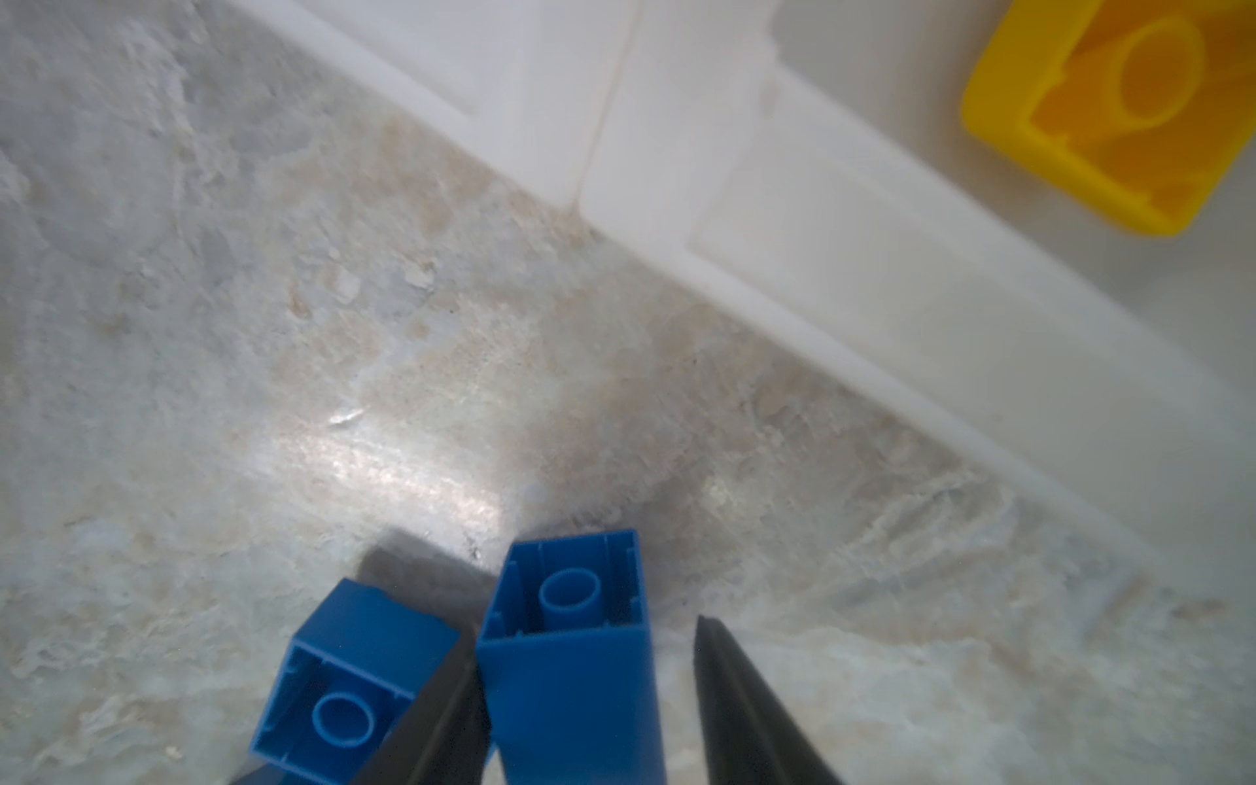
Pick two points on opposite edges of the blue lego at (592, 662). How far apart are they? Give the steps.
Physical span ≈ 3.1 cm
Opposite edges: (481, 674), (652, 656)
Apparent span = √((652 − 481)² + (674 − 656)²) = 172 px
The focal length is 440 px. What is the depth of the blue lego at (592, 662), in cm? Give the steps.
Depth = focal length × physical span ÷ apparent span = 440 × 3.1 ÷ 172 = 7.9 cm
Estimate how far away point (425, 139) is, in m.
0.090
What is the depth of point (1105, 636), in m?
0.111
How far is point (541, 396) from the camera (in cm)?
10.1
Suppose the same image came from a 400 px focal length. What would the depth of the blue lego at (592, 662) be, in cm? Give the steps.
Depth = focal length × physical span ÷ apparent span = 400 × 3.1 ÷ 172 = 7.2 cm
